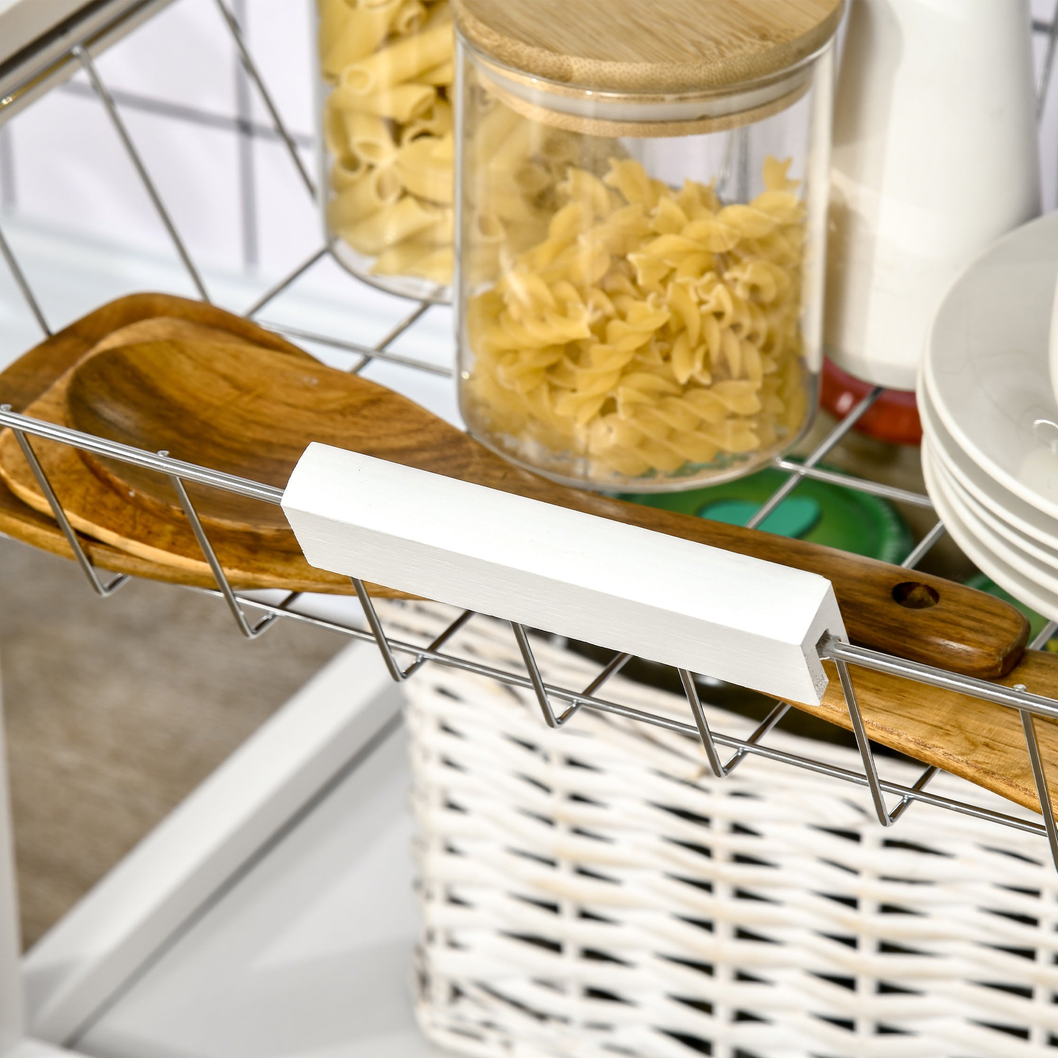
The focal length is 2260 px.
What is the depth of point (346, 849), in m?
0.932
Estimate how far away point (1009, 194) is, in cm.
63.1
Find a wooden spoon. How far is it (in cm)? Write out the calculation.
Pixel: (400, 429)
Opposite edges: (74, 377), (1022, 629)
Span in the image = √((1022 - 74)² + (629 - 377)²) = 981 px
Physical span ≈ 26.8 cm
Depth = focal length · physical span / span in the image = 2260 · 26.8 / 981 = 61.7 cm
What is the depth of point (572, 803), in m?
0.730
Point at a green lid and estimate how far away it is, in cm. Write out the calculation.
Pixel: (799, 512)
Opposite edges: (623, 495), (909, 531)
Span in the image = √((909 - 623)² + (531 - 495)²) = 288 px
Physical span ≈ 9.3 cm
Depth = focal length · physical span / span in the image = 2260 · 9.3 / 288 = 73.0 cm
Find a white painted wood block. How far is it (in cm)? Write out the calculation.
Pixel: (562, 571)
Opposite edges: (286, 491), (841, 635)
Span in the image = √((841 - 286)² + (635 - 491)²) = 573 px
Physical span ≈ 12.5 cm
Depth = focal length · physical span / span in the image = 2260 · 12.5 / 573 = 49.3 cm
